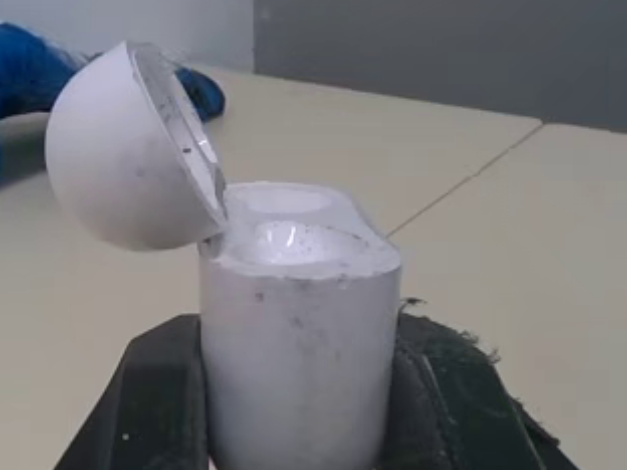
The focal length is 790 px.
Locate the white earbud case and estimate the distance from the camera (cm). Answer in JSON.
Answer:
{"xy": [296, 364], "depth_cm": 7.3}

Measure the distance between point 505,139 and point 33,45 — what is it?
1.166 ft

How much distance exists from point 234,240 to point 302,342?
12mm

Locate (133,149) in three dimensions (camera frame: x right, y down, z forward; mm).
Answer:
(-16, -8, 69)

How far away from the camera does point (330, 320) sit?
73 millimetres

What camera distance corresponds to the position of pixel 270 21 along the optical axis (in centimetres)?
92.4

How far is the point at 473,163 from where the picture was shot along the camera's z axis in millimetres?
579

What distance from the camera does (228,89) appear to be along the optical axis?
2.583 feet

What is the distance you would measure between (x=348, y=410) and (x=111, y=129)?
0.035 meters

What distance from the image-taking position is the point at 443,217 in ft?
1.616

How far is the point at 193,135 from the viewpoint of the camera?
75mm

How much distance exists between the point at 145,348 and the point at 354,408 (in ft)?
0.072

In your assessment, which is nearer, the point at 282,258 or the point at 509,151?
the point at 282,258

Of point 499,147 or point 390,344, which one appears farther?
point 499,147

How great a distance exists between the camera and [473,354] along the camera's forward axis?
0.266ft

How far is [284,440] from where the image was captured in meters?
0.076

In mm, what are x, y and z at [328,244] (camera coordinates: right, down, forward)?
(1, 1, 76)
